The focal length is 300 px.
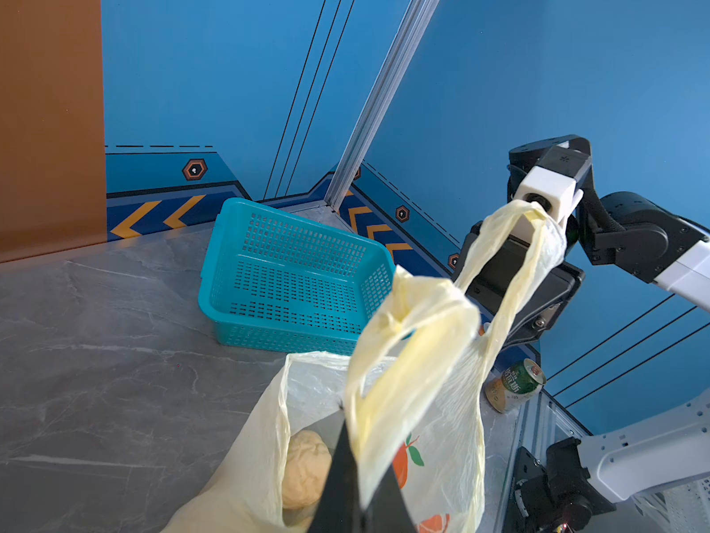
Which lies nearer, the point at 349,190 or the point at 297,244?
the point at 297,244

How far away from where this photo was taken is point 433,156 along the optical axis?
0.766 meters

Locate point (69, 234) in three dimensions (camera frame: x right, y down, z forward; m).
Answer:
(-0.432, -0.046, 0.465)

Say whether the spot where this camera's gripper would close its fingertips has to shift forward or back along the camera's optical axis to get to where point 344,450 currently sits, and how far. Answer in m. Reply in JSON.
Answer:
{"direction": "back", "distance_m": 0.018}

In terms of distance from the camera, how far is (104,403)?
0.359 m

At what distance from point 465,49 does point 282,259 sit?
23.63 inches

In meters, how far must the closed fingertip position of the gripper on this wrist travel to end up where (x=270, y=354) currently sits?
0.431

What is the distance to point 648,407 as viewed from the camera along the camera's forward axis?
0.654 metres

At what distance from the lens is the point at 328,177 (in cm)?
90.2

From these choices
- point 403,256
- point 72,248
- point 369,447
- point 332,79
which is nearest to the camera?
point 369,447

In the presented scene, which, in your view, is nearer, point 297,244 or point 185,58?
point 185,58

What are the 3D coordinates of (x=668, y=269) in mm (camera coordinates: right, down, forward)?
(295, 3, 271)

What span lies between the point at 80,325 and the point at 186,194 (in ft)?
0.865

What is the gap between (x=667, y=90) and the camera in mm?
510

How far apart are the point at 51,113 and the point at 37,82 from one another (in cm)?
3.2

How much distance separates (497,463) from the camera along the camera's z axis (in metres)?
0.554

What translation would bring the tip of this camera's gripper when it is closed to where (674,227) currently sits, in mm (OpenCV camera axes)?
(285, -82, 164)

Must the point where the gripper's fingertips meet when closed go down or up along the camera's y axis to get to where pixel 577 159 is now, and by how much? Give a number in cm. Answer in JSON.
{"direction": "up", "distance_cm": 12.4}

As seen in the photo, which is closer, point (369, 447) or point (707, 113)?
point (369, 447)

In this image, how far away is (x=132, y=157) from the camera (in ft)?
1.524

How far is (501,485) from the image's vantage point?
526 mm

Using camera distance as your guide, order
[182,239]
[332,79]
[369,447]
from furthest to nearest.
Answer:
[332,79] → [182,239] → [369,447]

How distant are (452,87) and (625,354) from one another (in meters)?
0.689

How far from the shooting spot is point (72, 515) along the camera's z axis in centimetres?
29.2

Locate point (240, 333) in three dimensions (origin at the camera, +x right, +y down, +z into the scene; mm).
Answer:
(-164, 89, 434)

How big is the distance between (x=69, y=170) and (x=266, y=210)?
0.271 m

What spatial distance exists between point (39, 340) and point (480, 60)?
882 millimetres
